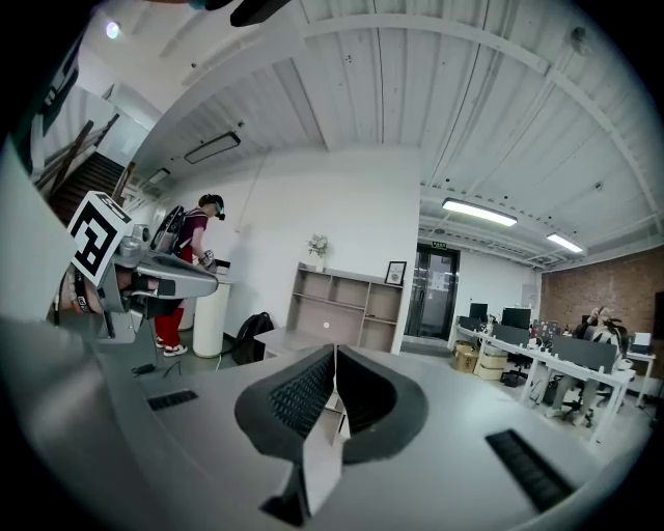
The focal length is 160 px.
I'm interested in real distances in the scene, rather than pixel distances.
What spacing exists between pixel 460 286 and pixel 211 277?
4.60 metres

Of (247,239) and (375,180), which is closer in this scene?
(375,180)

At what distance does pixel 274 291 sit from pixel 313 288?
1.416ft

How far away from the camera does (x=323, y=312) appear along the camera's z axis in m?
1.39

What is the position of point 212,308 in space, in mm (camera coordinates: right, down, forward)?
(-1135, 375, 1200)

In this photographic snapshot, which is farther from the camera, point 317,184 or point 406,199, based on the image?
point 317,184

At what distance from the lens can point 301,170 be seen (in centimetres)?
171.6

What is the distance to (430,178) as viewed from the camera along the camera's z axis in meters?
1.93

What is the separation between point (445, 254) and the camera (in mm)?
3753

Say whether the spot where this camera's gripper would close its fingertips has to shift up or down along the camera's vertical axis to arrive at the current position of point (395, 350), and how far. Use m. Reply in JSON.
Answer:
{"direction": "down", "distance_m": 0.639}

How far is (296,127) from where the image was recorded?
5.008ft

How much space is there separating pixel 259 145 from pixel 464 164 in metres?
2.87

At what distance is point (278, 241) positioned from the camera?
63.45 inches

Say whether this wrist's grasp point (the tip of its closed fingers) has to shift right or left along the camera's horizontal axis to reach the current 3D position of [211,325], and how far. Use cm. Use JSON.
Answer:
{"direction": "left", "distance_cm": 114.2}

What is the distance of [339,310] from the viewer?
1363 mm

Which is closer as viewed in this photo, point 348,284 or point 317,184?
point 348,284

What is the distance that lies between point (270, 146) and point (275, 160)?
0.32 m

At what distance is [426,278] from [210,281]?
4468mm

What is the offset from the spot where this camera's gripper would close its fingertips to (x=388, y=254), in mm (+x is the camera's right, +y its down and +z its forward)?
(479, -171, 1239)

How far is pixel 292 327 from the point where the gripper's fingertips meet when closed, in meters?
1.42

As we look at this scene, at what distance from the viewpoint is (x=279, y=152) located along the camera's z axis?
1877 millimetres

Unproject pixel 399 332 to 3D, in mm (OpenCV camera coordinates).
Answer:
(545, 546, 1214)

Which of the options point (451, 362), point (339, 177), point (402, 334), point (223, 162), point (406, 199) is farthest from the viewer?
point (451, 362)

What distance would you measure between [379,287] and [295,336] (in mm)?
822

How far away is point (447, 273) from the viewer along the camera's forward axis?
3677 mm

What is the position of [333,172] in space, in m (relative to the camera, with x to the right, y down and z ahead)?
(-0.021, -1.080, 1.610)

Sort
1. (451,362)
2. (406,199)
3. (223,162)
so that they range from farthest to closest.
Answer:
(451,362), (223,162), (406,199)
